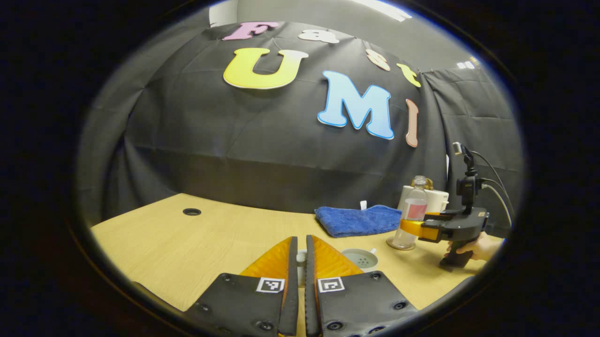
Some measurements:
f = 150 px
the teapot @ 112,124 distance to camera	Not in frame.
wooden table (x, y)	187,243
